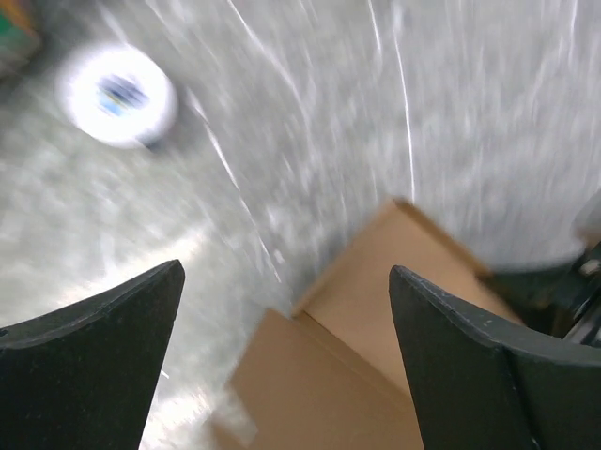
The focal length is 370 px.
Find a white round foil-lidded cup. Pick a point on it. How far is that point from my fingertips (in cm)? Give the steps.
Where the fingertips would meet: at (284, 271), depth ≈ 14.9 cm
White round foil-lidded cup: at (115, 94), depth ≈ 27.0 cm
Forward = object depth - fingertip depth = 27.0 - 14.9 = 12.1 cm
Right of the fingertips ≈ -13.0 cm
Down from the fingertips ≈ -11.6 cm
Total distance = sqrt(forward^2 + right^2 + down^2) = sqrt(12.1^2 + (-13.0)^2 + (-11.6)^2) = 21.2 cm
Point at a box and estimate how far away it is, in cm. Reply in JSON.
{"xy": [339, 335], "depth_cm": 34.3}
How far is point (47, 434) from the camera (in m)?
0.07
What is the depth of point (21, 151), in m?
0.31
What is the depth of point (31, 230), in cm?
30.9
